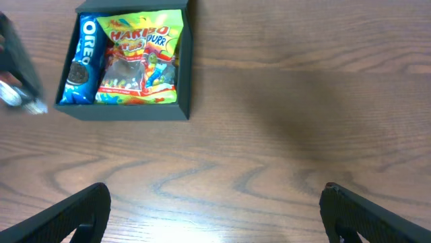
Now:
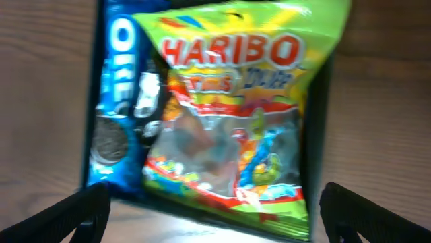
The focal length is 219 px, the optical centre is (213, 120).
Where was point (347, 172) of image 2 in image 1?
[221, 113]
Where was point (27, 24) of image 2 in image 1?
[24, 44]
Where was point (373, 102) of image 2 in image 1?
[231, 79]
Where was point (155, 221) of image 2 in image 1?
[107, 161]
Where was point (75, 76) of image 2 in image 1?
[58, 74]
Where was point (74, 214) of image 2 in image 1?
on the gripper
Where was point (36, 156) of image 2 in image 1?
[12, 129]
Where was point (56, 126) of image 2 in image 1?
hidden
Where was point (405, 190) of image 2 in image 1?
[248, 119]
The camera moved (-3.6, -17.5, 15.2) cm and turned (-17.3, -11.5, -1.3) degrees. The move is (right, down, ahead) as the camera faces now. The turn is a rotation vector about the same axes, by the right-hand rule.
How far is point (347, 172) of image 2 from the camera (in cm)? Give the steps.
Same point in image 1: (221, 113)
Lens distortion: small
Without the rotation = (221, 113) rotated by (17.3, 11.5, 1.3) degrees = (269, 43)
Shift in y = 43 - 172 = -129 px
Pixels from centre = 43 - 120 = -77 px
Depth = (focal length × move down - pixels from centre × move ahead) / shift = (219 × (-17.5) - (-77) × 15.2) / (-129) = (-3832.5 - (-1170.4)) / (-129) = -2662.1 / (-129) = 20.6 cm
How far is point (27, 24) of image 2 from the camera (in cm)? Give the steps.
Same point in image 1: (24, 44)
Lens distortion: small
Without the rotation = (24, 44) rotated by (17.3, 11.5, 1.3) degrees = (71, -27)
Shift in y = -27 - 24 = -51 px
Pixels from centre = -27 - 120 = -147 px
Depth = (focal length × move down - pixels from centre × move ahead) / shift = (219 × (-17.5) - (-147) × 15.2) / (-51) = (-3832.5 - (-2234.4)) / (-51) = -1598.1 / (-51) = 31.3 cm
